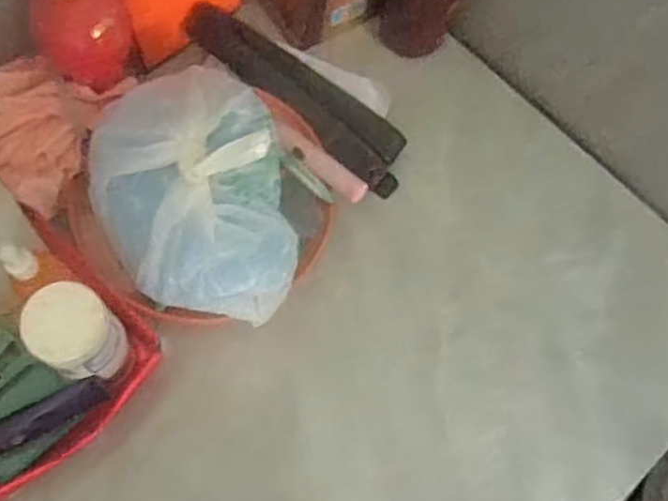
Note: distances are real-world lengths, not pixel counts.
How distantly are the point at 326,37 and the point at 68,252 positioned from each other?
0.42 meters

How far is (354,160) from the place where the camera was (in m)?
0.85

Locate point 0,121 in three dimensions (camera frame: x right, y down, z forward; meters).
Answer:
(-0.355, -0.136, 0.740)

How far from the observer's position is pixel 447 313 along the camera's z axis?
0.83 m

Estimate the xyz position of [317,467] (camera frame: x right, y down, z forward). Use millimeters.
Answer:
(-18, 236, 741)

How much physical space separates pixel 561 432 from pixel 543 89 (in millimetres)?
409

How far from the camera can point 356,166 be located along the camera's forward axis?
855 mm

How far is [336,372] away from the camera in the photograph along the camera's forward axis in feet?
2.53

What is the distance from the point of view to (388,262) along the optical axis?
33.09 inches

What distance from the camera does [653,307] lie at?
0.85m

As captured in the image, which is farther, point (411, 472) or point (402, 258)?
point (402, 258)

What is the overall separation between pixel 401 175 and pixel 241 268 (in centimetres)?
26.8

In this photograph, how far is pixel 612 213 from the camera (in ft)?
2.98

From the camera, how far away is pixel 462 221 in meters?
0.89

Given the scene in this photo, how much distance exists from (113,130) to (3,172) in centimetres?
13.4

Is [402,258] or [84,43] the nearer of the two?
[84,43]

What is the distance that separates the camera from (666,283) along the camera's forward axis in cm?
85.3

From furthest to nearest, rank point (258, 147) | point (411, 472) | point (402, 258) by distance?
point (402, 258)
point (411, 472)
point (258, 147)

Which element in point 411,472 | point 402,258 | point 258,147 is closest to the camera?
point 258,147

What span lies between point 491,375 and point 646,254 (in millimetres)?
231

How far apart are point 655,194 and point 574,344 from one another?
22.0 cm

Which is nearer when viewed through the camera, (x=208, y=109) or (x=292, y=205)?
(x=208, y=109)

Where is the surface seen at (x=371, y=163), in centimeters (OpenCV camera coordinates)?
(4.1, -9.9, 85.4)
